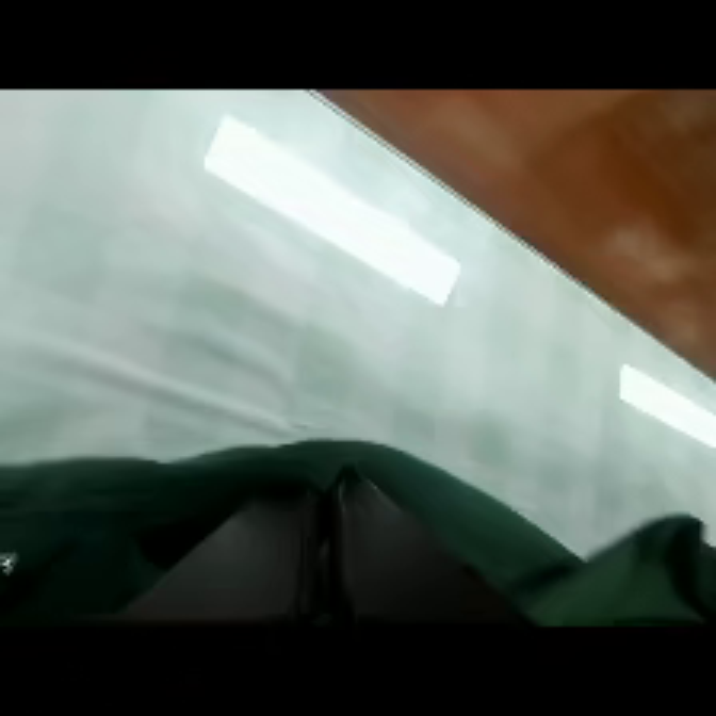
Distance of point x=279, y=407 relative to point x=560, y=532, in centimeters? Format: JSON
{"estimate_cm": 26.8}
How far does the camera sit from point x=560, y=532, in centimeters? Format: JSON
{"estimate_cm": 55.7}
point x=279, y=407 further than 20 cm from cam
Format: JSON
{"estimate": true}
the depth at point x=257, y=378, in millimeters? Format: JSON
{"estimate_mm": 393}
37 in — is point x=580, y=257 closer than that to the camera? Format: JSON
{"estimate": true}
